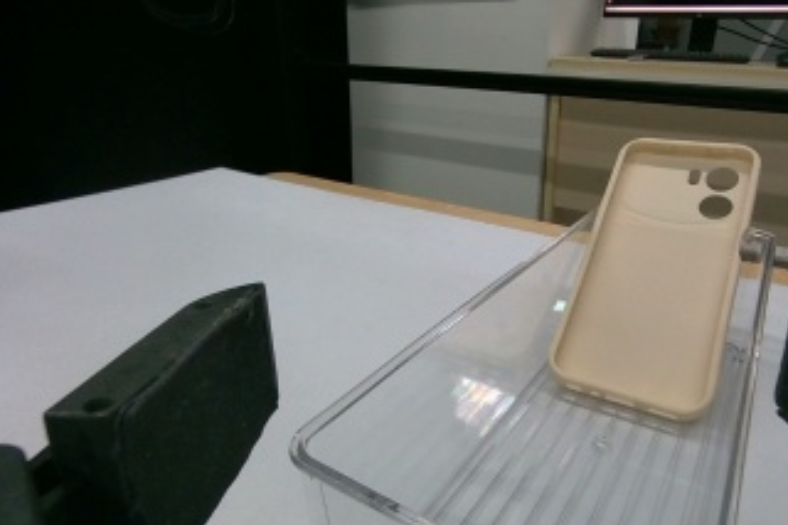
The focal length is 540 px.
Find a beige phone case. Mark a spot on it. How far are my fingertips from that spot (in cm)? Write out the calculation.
Where the fingertips would meet: at (518, 308), depth: about 11.2 cm
Beige phone case: at (639, 341), depth: about 27.5 cm
Forward = object depth - fingertip depth = 27.5 - 11.2 = 16.3 cm
Right of the fingertips: about 7.5 cm
Down from the fingertips: about 2.9 cm
Distance = sqrt(forward^2 + right^2 + down^2) = sqrt(16.3^2 + 7.5^2 + 2.9^2) = 18.2 cm
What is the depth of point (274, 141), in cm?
161.0
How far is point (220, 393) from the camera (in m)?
0.07
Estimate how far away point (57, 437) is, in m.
0.06
